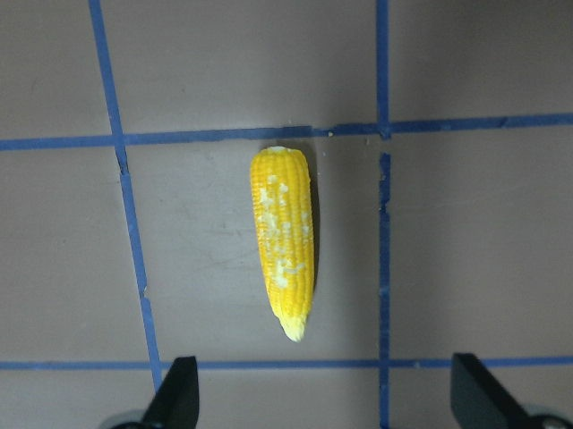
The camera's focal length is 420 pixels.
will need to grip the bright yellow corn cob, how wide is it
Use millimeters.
approx. 47 mm

